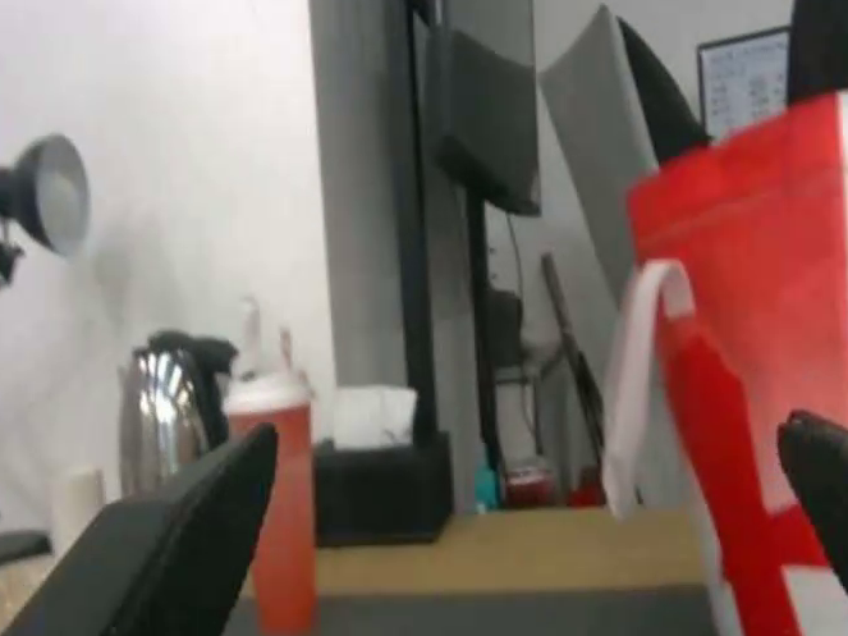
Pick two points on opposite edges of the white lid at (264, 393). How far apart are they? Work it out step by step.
Real span ≈ 7.8 cm
Opposite edges: (223, 402), (306, 385)
Apparent span = √((306 − 223)² + (402 − 385)²) = 85 px
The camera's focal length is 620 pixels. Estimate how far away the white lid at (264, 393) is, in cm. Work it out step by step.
Distance = focal length × real span ÷ apparent span = 620 × 7.8 ÷ 85 = 56.9 cm
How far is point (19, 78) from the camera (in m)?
1.026
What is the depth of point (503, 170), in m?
1.237
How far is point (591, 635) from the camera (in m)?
0.563
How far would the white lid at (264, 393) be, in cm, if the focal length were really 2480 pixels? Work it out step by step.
Distance = focal length × real span ÷ apparent span = 2480 × 7.8 ÷ 85 = 227.6 cm
